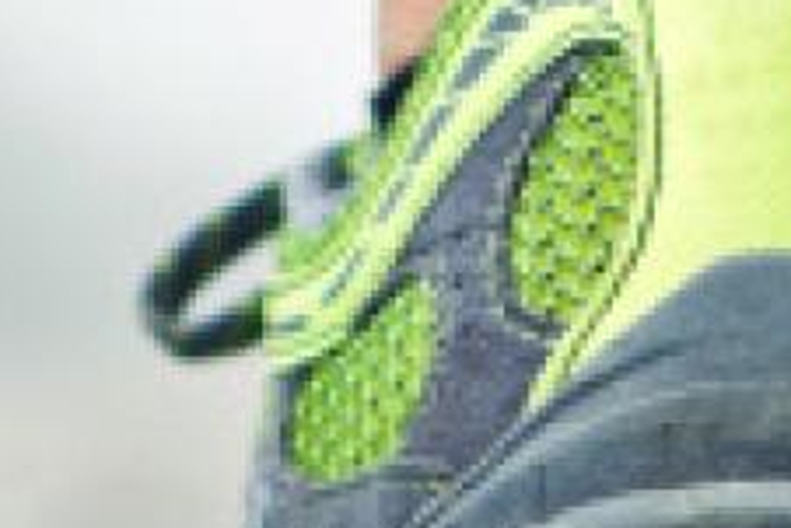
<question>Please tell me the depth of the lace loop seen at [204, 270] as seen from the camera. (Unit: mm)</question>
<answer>615 mm</answer>
